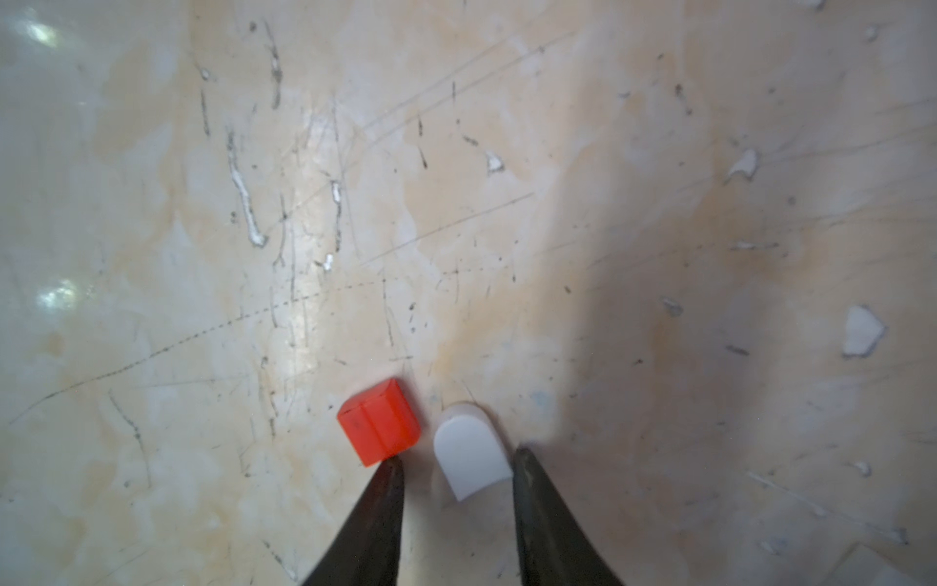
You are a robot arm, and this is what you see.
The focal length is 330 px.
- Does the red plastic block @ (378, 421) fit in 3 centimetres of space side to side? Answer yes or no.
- yes
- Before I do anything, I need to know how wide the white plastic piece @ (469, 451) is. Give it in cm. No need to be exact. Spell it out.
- two centimetres
